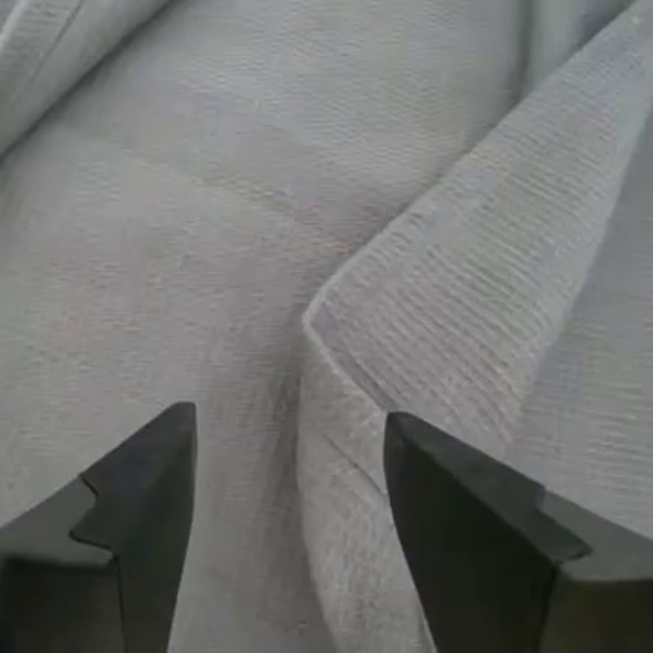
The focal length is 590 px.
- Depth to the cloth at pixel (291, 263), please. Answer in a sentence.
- The distance between the lens and the cloth at pixel (291, 263) is 0.17 m.
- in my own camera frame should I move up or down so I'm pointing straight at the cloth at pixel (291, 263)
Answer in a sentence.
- To point straight at the cloth at pixel (291, 263), the robot's hand shifts in its camera picture up.
